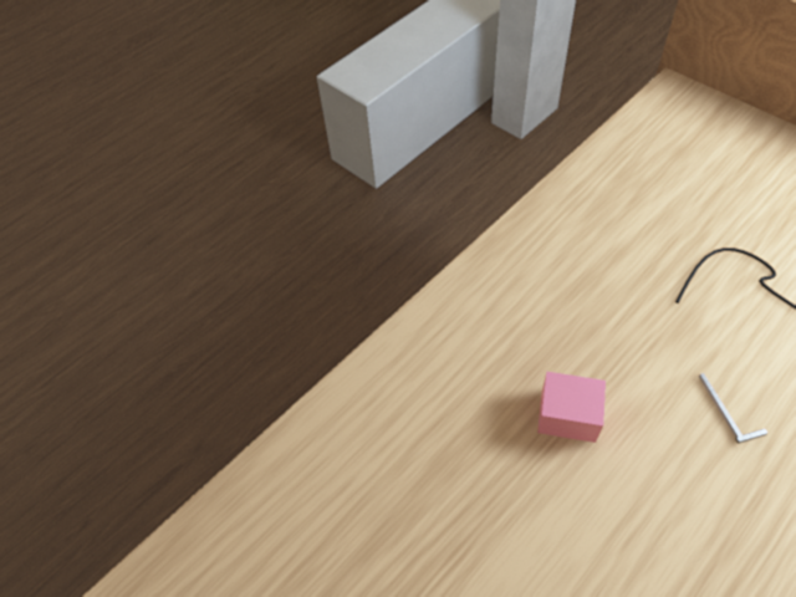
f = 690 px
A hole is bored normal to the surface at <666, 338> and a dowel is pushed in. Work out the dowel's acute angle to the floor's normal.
0°

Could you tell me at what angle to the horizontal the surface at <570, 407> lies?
0°

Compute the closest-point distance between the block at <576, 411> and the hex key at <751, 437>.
4.4 inches

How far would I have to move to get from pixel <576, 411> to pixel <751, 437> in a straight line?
7.3 inches

